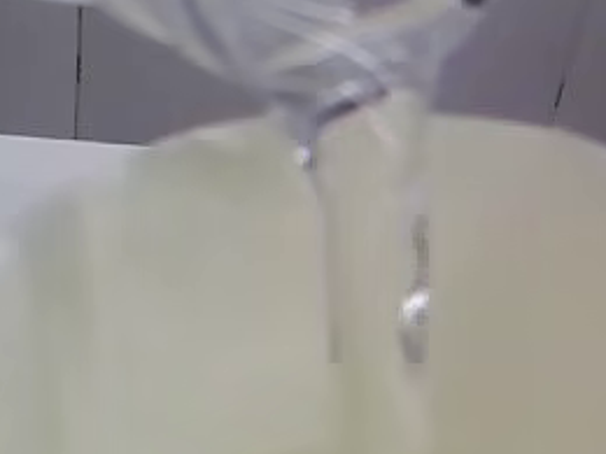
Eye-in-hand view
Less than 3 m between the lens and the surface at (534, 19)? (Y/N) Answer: Y
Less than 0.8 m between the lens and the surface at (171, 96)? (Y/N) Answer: N
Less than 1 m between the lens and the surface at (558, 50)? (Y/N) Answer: N
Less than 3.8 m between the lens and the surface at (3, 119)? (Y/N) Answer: Y
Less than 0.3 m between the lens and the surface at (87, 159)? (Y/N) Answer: N
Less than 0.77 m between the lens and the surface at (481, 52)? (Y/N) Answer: N
